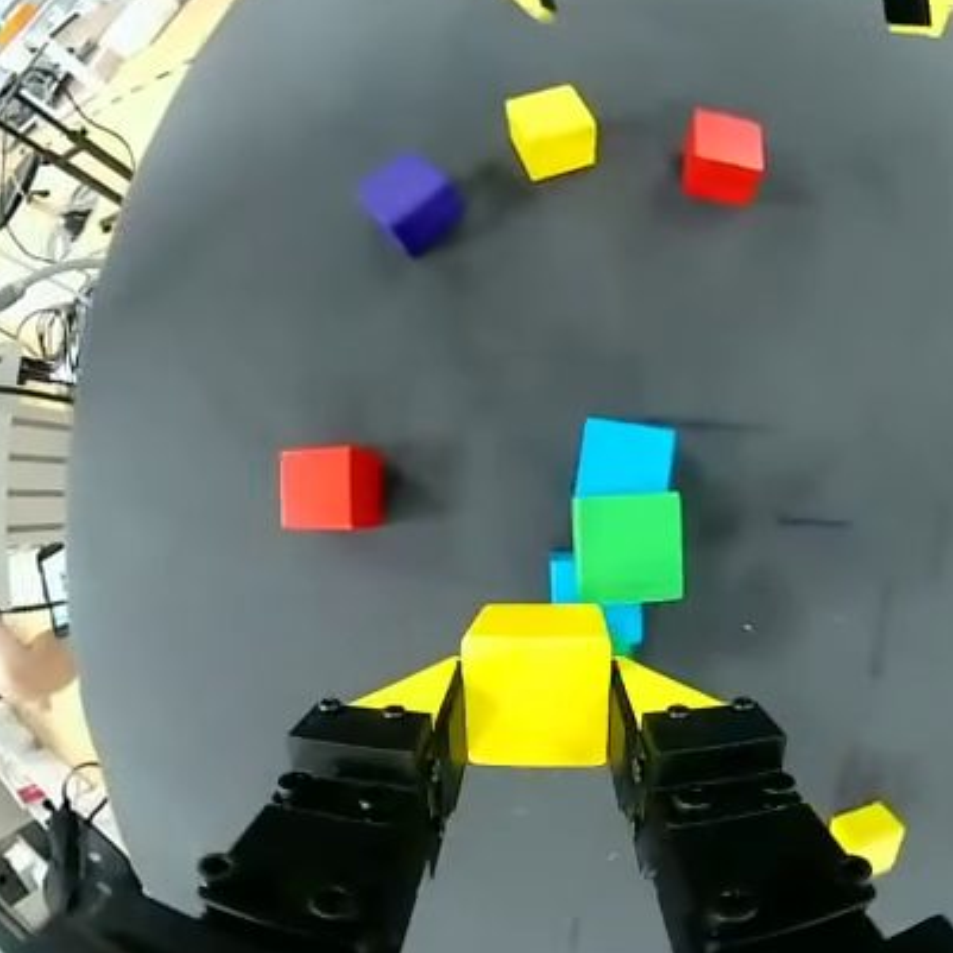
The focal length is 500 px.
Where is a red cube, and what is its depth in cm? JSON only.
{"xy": [331, 486], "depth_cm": 16.7}
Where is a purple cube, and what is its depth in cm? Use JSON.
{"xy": [414, 203], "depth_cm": 16.8}
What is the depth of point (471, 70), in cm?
20.0
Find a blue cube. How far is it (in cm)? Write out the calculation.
Location: (626, 457)
Endpoints: (580, 456), (672, 466)
Apparent size = sqrt((672 - 580)^2 + (466 - 456)^2) = 93 px
Physical size: about 3.1 cm
Distance from the camera = focal length * physical size / apparent size = 500 * 3.1 / 93 = 16.7 cm
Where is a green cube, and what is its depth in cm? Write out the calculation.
Location: (626, 533)
Endpoints: (626, 496), (630, 603)
Apparent size = sqrt((630 - 626)^2 + (603 - 496)^2) = 107 px
Physical size: about 2.9 cm
Distance from the camera = focal length * physical size / apparent size = 500 * 2.9 / 107 = 13.6 cm
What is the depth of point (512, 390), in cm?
19.6
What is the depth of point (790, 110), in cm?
19.4
